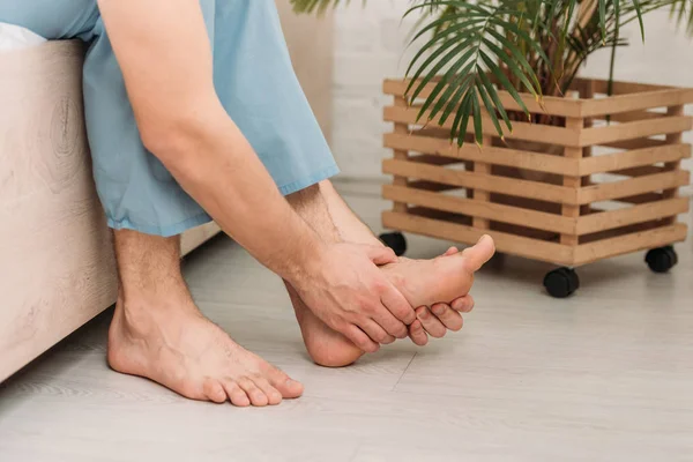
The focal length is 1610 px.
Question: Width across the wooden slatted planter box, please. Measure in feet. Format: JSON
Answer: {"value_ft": 1.1}

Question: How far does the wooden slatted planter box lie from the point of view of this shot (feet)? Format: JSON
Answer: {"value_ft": 8.8}

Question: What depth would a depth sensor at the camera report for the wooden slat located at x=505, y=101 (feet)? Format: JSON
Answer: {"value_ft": 8.6}

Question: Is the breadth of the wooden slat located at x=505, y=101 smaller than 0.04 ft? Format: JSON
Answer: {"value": false}

